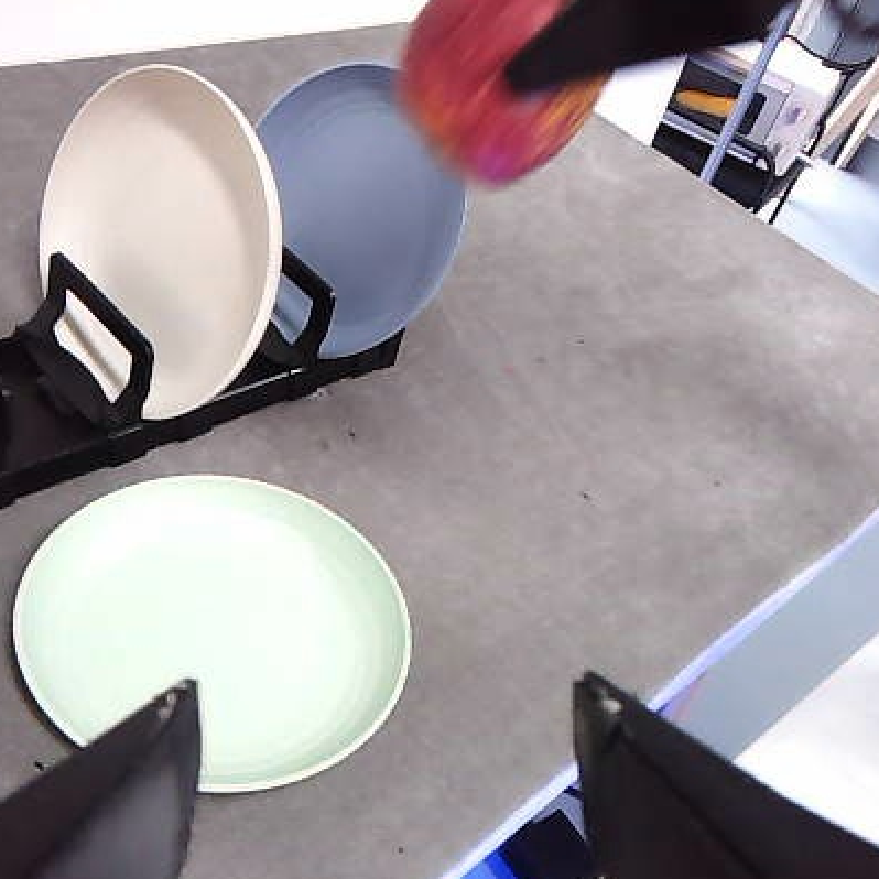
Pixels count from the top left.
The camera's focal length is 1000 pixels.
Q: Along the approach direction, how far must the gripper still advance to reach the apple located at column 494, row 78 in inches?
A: 8.1 in
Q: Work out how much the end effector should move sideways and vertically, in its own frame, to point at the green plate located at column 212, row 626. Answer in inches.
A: left by 3.7 in / down by 6.8 in
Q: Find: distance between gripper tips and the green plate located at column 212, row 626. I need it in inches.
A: 16.1 in
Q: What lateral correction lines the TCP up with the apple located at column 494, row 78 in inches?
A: right by 1.2 in
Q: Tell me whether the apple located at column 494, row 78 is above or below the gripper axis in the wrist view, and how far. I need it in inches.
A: up by 3.4 in
